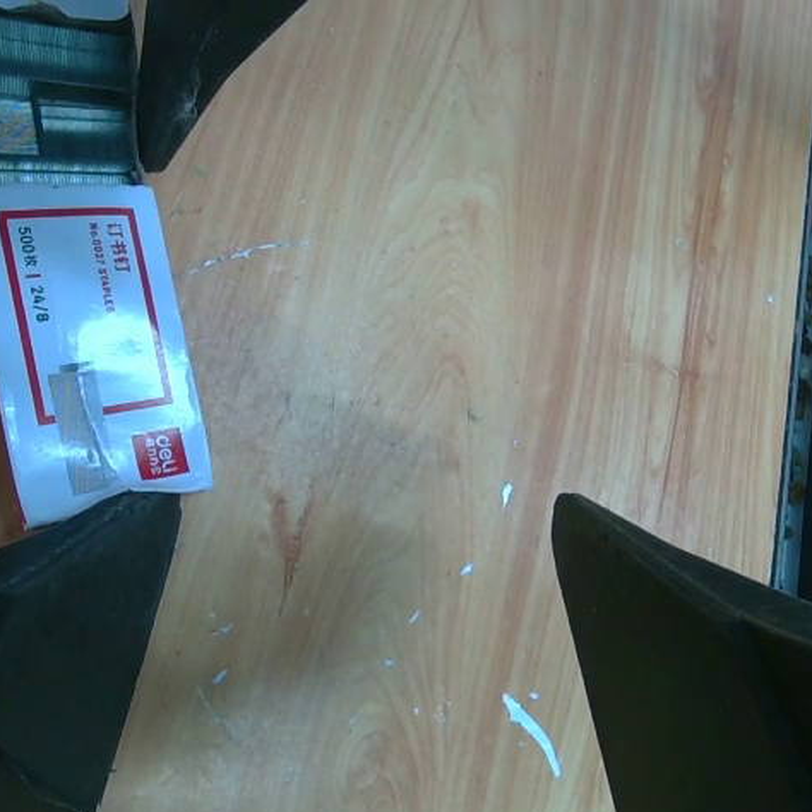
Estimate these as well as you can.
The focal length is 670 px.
Lining my fingers up with the red label at pixel <161, 453> takes a sideways move of 0.041 meters left.
